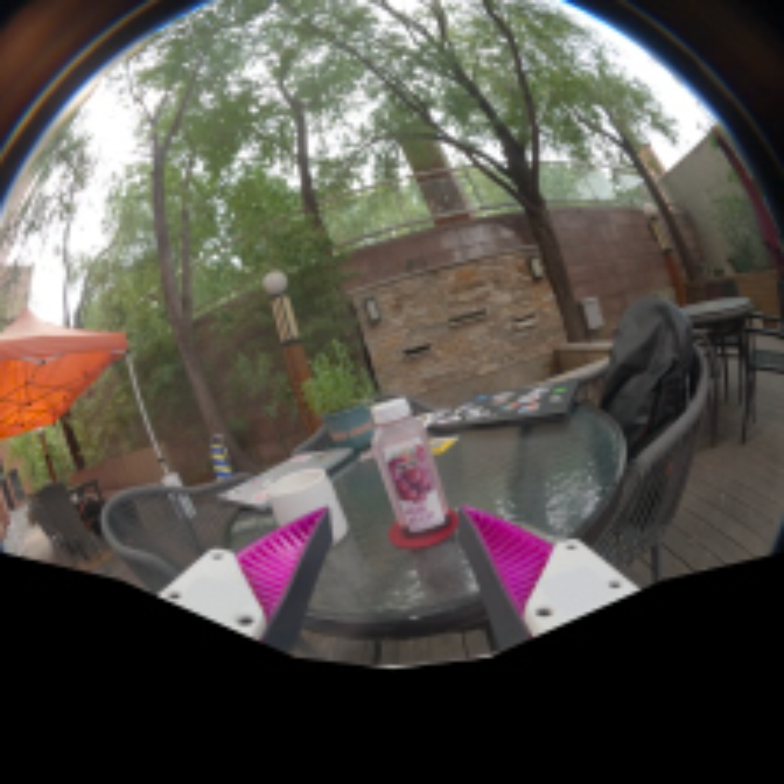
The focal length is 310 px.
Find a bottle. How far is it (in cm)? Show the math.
Pixel: (400, 449)
Edge pixels: (384, 473), (430, 458)
Apparent size = sqrt((430 - 384)^2 + (473 - 458)^2) = 48 px
Physical size: about 5.4 cm
Depth = focal length * physical size / apparent size = 310 * 5.4 / 48 = 34.9 cm
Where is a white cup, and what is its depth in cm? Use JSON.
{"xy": [299, 495], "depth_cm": 34.6}
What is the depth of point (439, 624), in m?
0.19
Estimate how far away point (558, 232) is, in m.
3.34
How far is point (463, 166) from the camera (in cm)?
324.0
